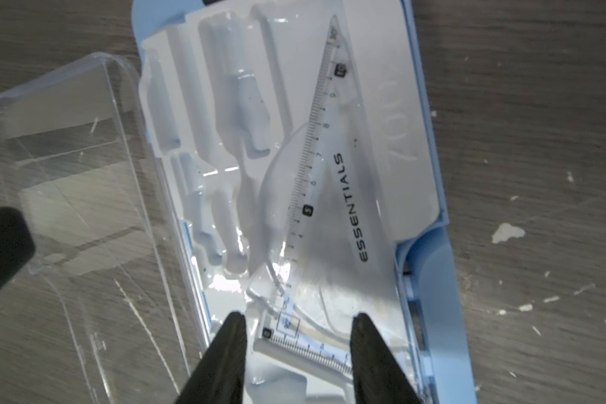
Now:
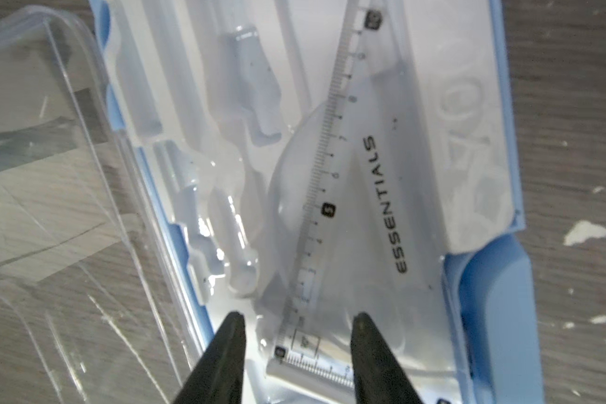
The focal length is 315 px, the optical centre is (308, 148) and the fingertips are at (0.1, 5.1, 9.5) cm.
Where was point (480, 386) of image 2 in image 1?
[423, 358]
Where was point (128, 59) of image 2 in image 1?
[157, 90]
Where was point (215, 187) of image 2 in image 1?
[218, 188]
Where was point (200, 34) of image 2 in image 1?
[212, 75]
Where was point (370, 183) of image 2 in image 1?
[339, 190]
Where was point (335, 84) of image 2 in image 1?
[313, 114]
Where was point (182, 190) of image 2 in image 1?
[191, 193]
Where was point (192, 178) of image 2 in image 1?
[199, 184]
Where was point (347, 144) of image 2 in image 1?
[322, 159]
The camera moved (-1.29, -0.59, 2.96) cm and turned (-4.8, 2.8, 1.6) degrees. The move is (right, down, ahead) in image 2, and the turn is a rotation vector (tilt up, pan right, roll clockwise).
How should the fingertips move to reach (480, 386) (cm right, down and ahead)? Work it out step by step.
In image 1: (423, 358)
Lens distortion: small
With the camera's turn undone = (423, 358) rotated by (4.8, -2.8, -1.6) degrees = (406, 316)
Disparity in x = 406 − 480 = -74 px
Pixels from centre = 406 − 308 = 98 px
Depth = (focal length × move right − pixels from centre × move ahead) ÷ disparity = (315 × (-1.29) − 98 × 2.96) ÷ (-74) = (-406.35 − 290.08) ÷ (-74) = -696.43 ÷ (-74) = 9.4 cm
Right of the camera ≈ 5.2 cm
Down from the camera ≈ 6.7 cm
Offset = (right, down, depth) − fingertips = (5.2, 6.7, 9.4) − (0.1, 5.1, 9.5) = (5.1, 1.6, -0.1) cm
Would closing now pinch that exact spot? no
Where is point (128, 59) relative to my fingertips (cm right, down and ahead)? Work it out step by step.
In image 1: (157, 90)
Lens distortion: small
With the camera's turn undone = (157, 90) rotated by (4.8, -2.8, -1.6) degrees = (132, 65)
Disparity in y = 65 − 59 = 6 px, too small to triangulate
Depth by eye ≈ 8.4 cm
Right of the camera ≈ -4.8 cm
Down from the camera ≈ -2.2 cm
Offset = (right, down, depth) − fingertips = (-4.8, -2.2, 8.4) − (0.1, 5.1, 9.5) = (-4.9, -7.3, -1.1) cm
Would closing now pinch that exact spot? no
